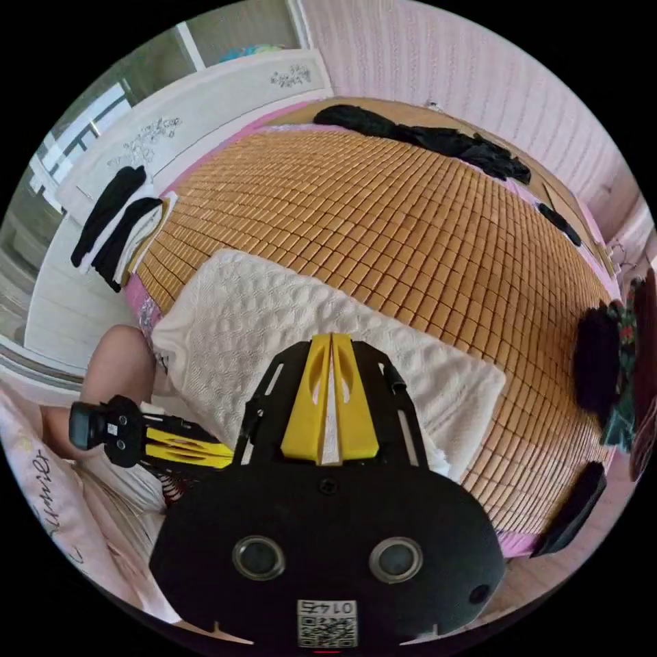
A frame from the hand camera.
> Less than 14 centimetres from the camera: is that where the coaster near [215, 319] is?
I don't see a coaster.
> Where in the image can you see the mat?
[410, 226]
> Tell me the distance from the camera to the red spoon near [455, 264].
No red spoon in view, so I can't say.
